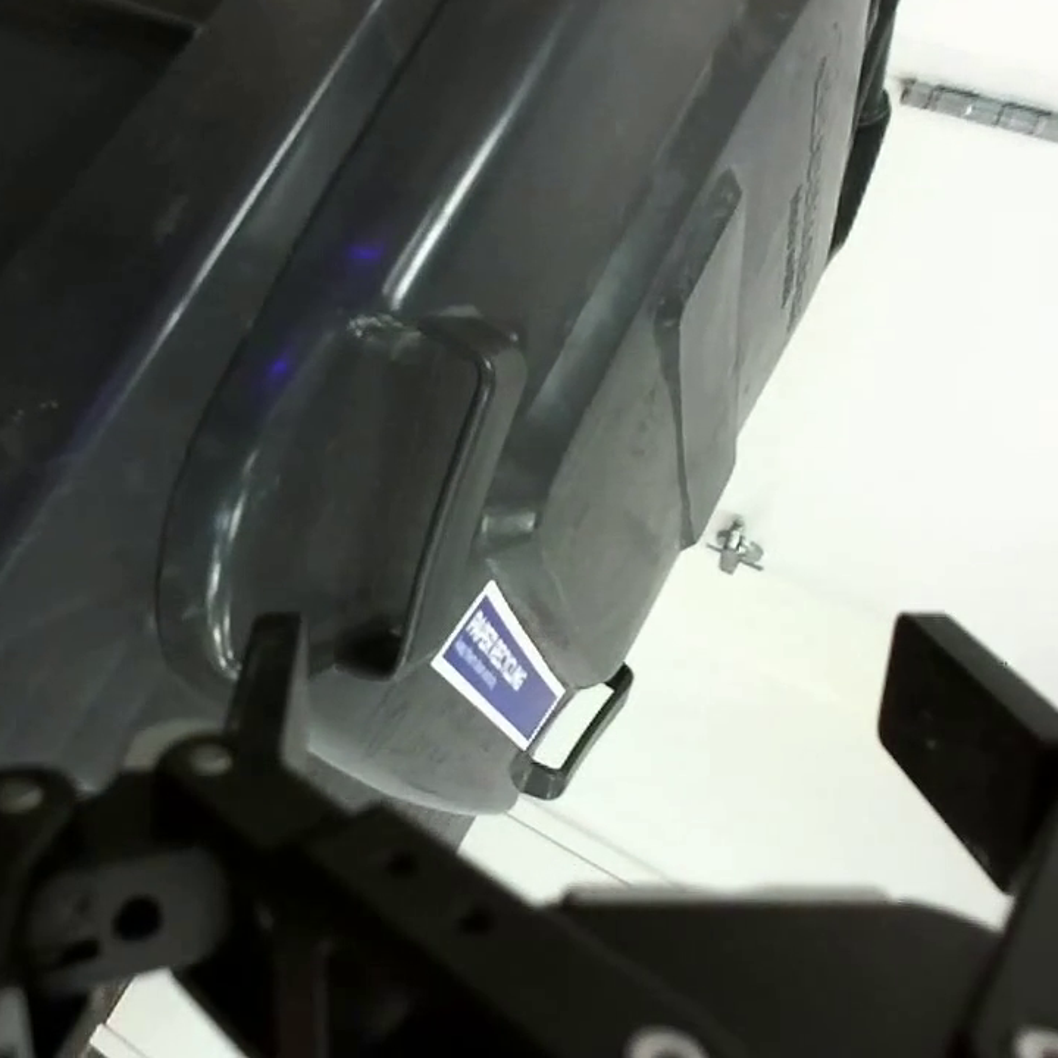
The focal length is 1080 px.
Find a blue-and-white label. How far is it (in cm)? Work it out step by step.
Pixel: (488, 663)
Edges: (473, 702), (529, 641)
Size in pixels = √((529 - 473)² + (702 - 641)²) = 83 px
Physical size ≈ 3.3 cm
Depth = focal length · physical size / size in pixels = 1080 · 3.3 / 83 = 42.9 cm
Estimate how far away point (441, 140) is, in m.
0.26
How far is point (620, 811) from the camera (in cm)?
269.8
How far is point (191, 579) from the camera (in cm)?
25.8
